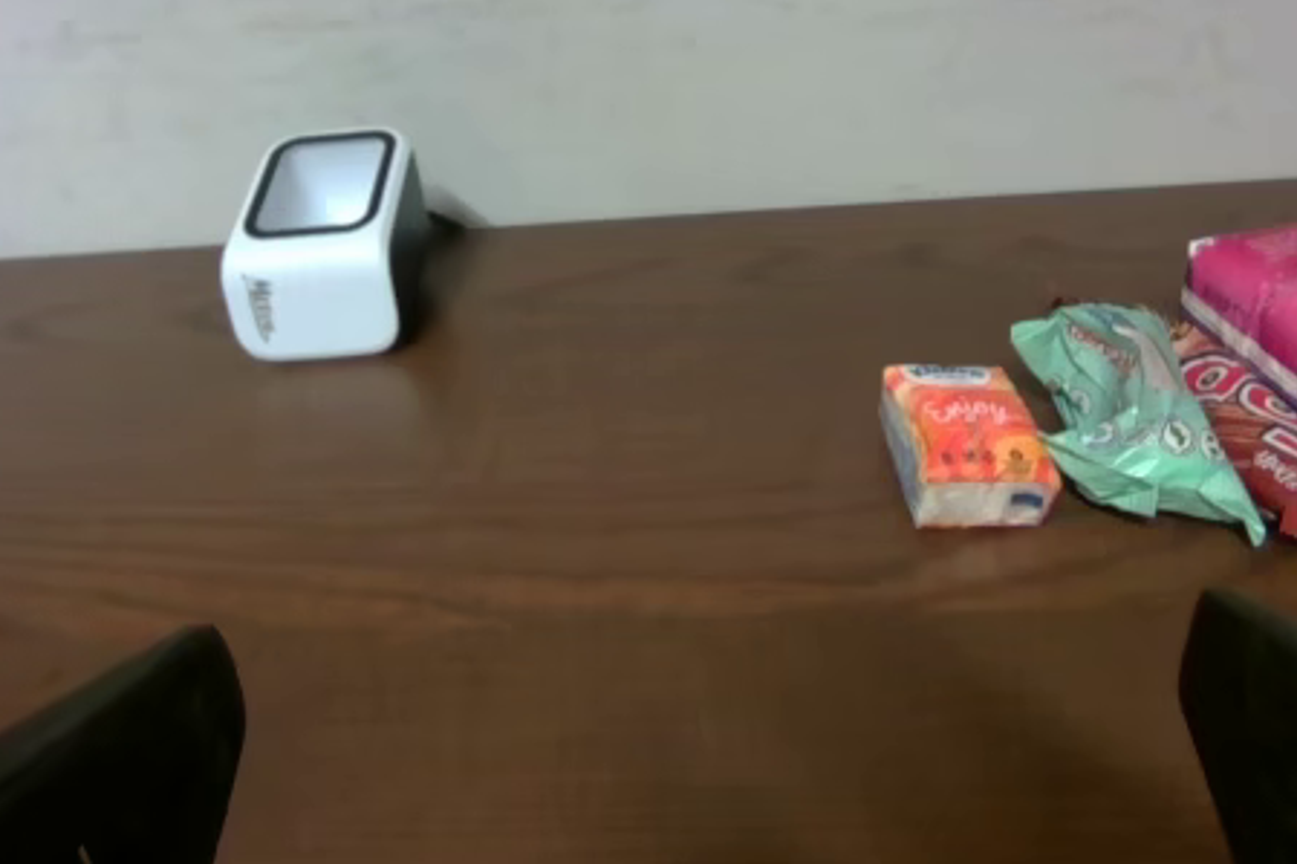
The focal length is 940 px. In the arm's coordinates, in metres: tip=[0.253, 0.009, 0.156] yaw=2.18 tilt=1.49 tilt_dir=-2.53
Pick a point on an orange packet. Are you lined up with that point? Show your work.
Orange packet: at (974, 469)
Where the gripper would land, going straight down: below the picture
Offset right in the picture ≈ 0.092 m
Offset up in the picture ≈ 0.210 m
Picture right, in the arm's axes = (cos(yaw), sin(yaw)) = (cos(2.18), sin(2.18)) = (-0.572, 0.820)
Picture up, in the arm's axes = (-sin(yaw), cos(yaw)) = (-0.820, -0.572)
Move = offset right × picture right + offset up × picture up = 0.092 × (-0.572, 0.820) + 0.210 × (-0.820, -0.572) = (-0.225, -0.045) m
Goal = tip + move = (0.253, 0.009) + (-0.225, -0.045) = (0.028, -0.036) m
Length of the move = √((-0.225)² + (-0.045)²) = 0.229 m
Lined up (within 0.02 m)? 0.229 ≥ 0.02, so no
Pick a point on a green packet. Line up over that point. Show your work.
Green packet: at (1136, 452)
Where the gripper would land, going straight down: below the picture
Offset right in the picture ≈ 0.149 m
Offset up in the picture ≈ 0.210 m
Picture right, in the arm's axes = (cos(yaw), sin(yaw)) = (cos(2.18), sin(2.18)) = (-0.572, 0.820)
Picture up, in the arm's axes = (-sin(yaw), cos(yaw)) = (-0.820, -0.572)
Move = offset right × picture right + offset up × picture up = 0.149 × (-0.572, 0.820) + 0.210 × (-0.820, -0.572) = (-0.257, 0.002) m
Goal = tip + move = (0.253, 0.009) + (-0.257, 0.002) = (-0.004, 0.011) m
Length of the move = √((-0.257)² + 0.002²) = 0.257 m
Lined up to begin with (within 0.02 m)? 0.257 ≥ 0.02, so no
